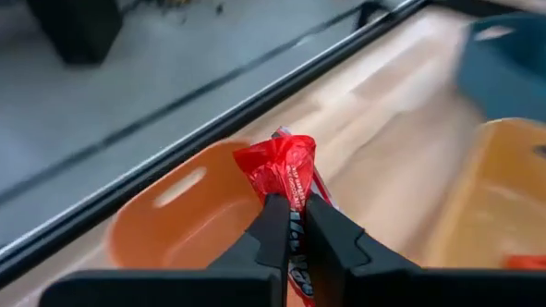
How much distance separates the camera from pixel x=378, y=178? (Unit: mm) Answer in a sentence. From the viewpoint of this photo, pixel x=378, y=178 is 338 millimetres away.
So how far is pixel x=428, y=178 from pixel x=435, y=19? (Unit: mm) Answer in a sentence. A straight line from pixel x=428, y=178 to pixel x=435, y=19 would be 392 millimetres long.
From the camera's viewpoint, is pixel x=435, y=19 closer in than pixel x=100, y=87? yep
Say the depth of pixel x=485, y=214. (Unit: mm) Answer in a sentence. The range from the camera to pixel x=485, y=214 is 301 millimetres.
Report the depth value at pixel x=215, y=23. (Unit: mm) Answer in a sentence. Measured from the camera, pixel x=215, y=23 is 2358 millimetres away.
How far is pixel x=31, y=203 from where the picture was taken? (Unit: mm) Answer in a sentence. The distance between the lens and pixel x=31, y=203 is 1314 millimetres.
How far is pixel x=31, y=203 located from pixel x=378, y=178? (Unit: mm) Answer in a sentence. From pixel x=31, y=203 to pixel x=378, y=178 it is 1563 millimetres.
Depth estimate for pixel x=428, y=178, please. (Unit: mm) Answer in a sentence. The camera is separated from pixel x=428, y=178 by 337 millimetres.
